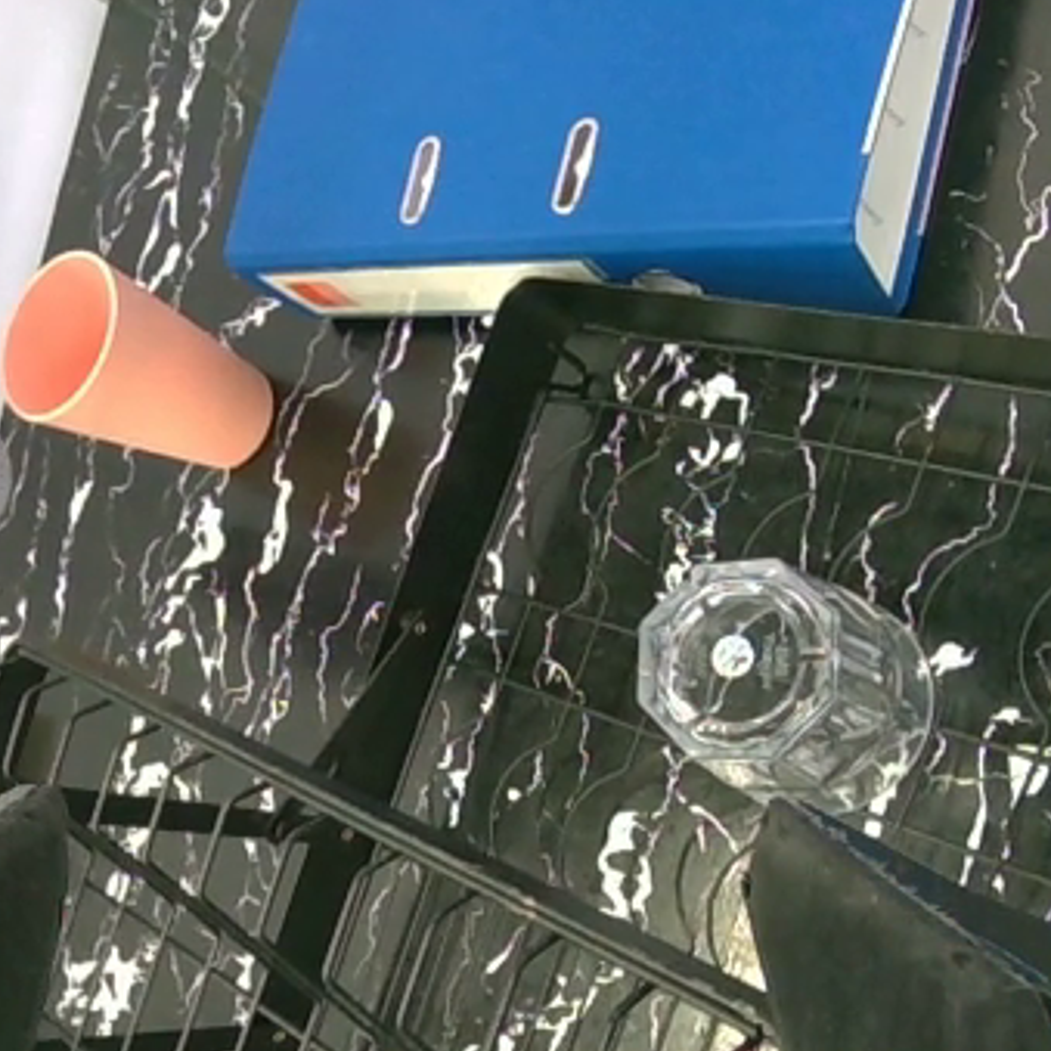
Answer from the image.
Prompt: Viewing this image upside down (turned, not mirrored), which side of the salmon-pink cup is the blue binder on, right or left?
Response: left

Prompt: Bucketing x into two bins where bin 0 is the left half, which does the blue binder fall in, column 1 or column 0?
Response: column 1

